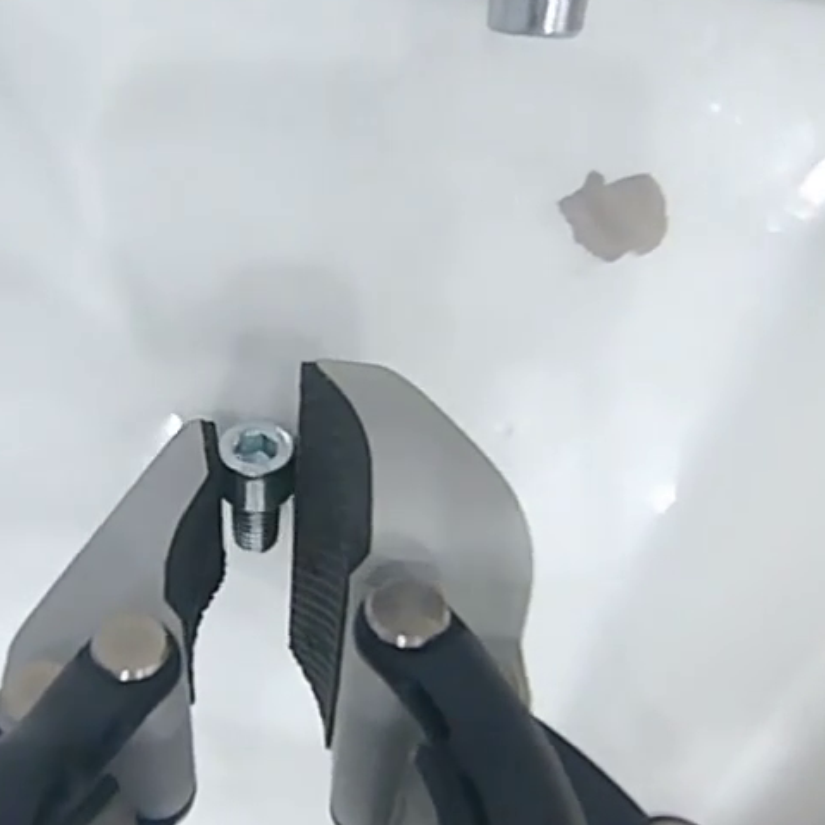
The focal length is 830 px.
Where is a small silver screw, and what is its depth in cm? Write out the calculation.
Pixel: (257, 453)
Endpoints: (256, 421), (256, 552)
Span in the image = 552 - 421 = 131 px
Physical span ≈ 2.0 cm
Distance from the camera = focal length · physical span / span in the image = 830 · 2.0 / 131 = 12.7 cm
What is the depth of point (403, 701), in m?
0.079
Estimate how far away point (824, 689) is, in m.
0.150
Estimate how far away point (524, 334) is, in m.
0.121
